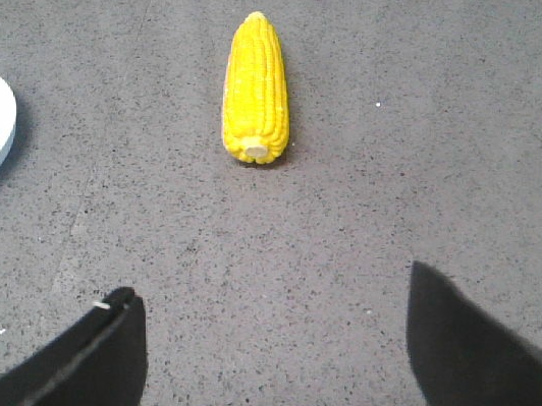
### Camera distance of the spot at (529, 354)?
I'd say 81 mm.

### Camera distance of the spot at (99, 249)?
I'd say 338 mm.

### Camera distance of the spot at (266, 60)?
I'd say 402 mm.

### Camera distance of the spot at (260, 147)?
I'd say 359 mm.

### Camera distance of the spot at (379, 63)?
I'd say 471 mm.

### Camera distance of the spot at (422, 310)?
I'd say 108 mm.

